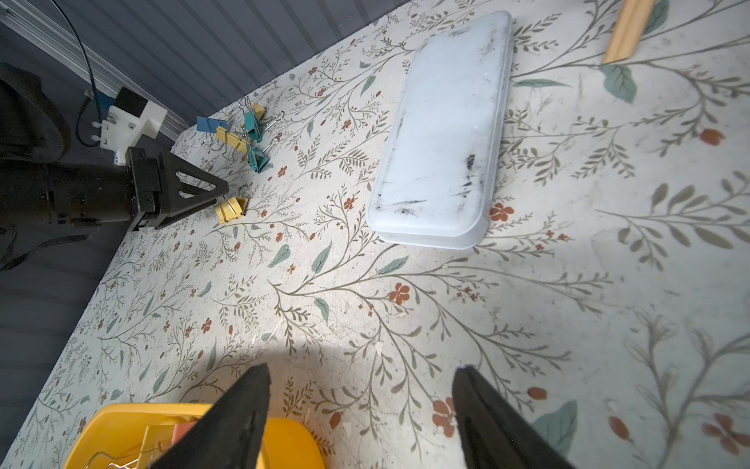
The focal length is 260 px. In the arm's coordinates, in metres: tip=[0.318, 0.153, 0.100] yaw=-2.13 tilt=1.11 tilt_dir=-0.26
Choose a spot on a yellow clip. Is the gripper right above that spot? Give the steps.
Yellow clip: pixel (231, 209)
Going straight down, the gripper lands at: (438, 391)
Error right in the image: about -0.258 m
Error up in the image: about 0.210 m
Image right, in the arm's axes = (cos(yaw), sin(yaw)) = (cos(-2.13), sin(-2.13)) = (-0.531, -0.848)
Image up, in the arm's axes = (-sin(yaw), cos(yaw)) = (0.848, -0.531)
Move = error right * image right + error up * image up = -0.258 * (-0.531, -0.848) + 0.210 * (0.848, -0.531) = (0.315, 0.107) m
Target = tip + move = (0.318, 0.153) + (0.315, 0.107) = (0.633, 0.260) m
Length of the move = sqrt(0.315^2 + 0.107^2) = 0.333 m
Lined up (within 0.02 m)? 0.333 >= 0.02, so no
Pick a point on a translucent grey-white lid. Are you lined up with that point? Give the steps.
Translucent grey-white lid: pixel (442, 134)
Going straight down, the gripper lands at: (438, 391)
Error right in the image: about 0.038 m
Error up in the image: about 0.157 m
Image right, in the arm's axes = (cos(yaw), sin(yaw)) = (cos(-2.13), sin(-2.13)) = (-0.531, -0.848)
Image up, in the arm's axes = (-sin(yaw), cos(yaw)) = (0.848, -0.531)
Move = error right * image right + error up * image up = 0.038 * (-0.531, -0.848) + 0.157 * (0.848, -0.531) = (0.113, -0.116) m
Target = tip + move = (0.318, 0.153) + (0.113, -0.116) = (0.431, 0.037) m
Length of the move = sqrt(0.113^2 + (-0.116)^2) = 0.162 m
Lined up (within 0.02 m)? 0.162 >= 0.02, so no
